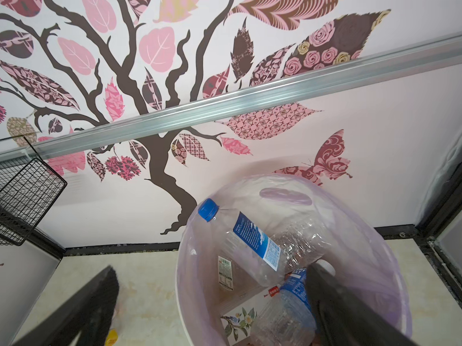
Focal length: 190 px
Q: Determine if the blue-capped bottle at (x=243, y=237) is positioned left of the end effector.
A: No
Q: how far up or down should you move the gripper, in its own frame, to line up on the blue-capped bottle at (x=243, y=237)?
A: Go 5.3 inches down.
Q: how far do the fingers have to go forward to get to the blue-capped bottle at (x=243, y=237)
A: 6.2 inches ahead.
